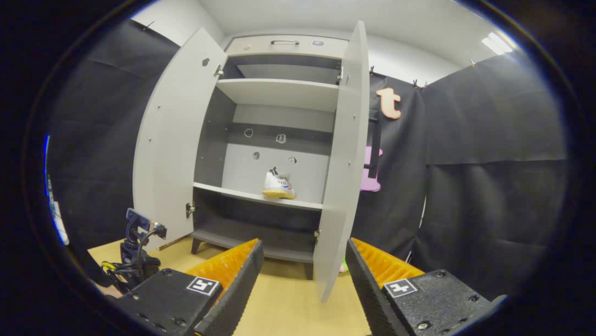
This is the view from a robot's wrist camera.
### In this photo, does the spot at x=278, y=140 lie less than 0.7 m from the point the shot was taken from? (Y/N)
N

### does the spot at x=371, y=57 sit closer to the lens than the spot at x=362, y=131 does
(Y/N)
N

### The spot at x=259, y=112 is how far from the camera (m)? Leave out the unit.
0.842

